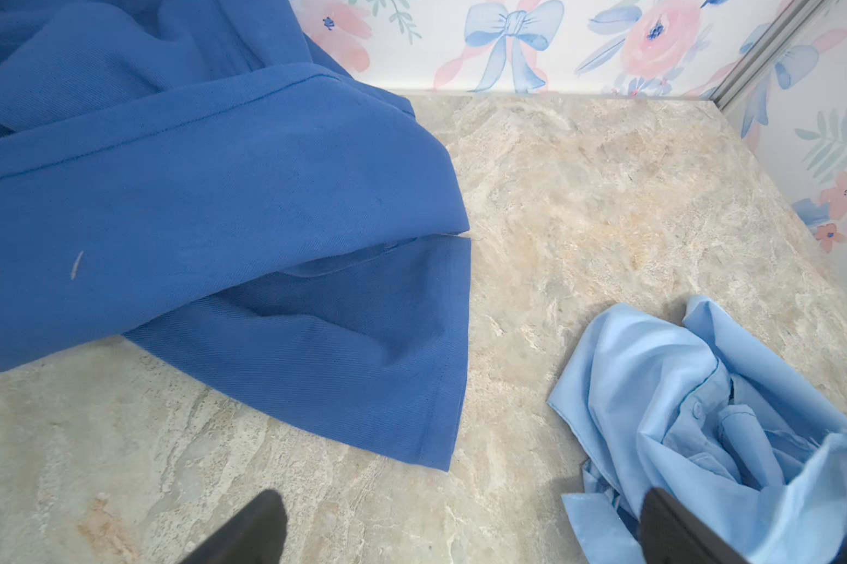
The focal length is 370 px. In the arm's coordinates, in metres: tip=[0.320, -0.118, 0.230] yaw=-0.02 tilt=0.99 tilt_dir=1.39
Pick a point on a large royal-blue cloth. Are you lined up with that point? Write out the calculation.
Large royal-blue cloth: pixel (203, 188)
Going straight down, the gripper lands at: (392, 515)
Offset right in the image ≈ -0.157 m
Offset up in the image ≈ 0.190 m
Image right, in the arm's axes = (cos(yaw), sin(yaw)) = (cos(-0.02), sin(-0.02)) = (1.000, -0.020)
Image up, in the arm's axes = (-sin(yaw), cos(yaw)) = (0.020, 1.000)
Move = offset right · image right + offset up · image up = -0.157 · (1.000, -0.020) + 0.190 · (0.020, 1.000) = (-0.153, 0.193) m
New position = tip + move = (0.320, -0.118) + (-0.153, 0.193) = (0.167, 0.075) m
Length of the move = √((-0.153)² + 0.193²) = 0.246 m
Lined up (within 0.02 m)? 0.246 ≥ 0.02, so no
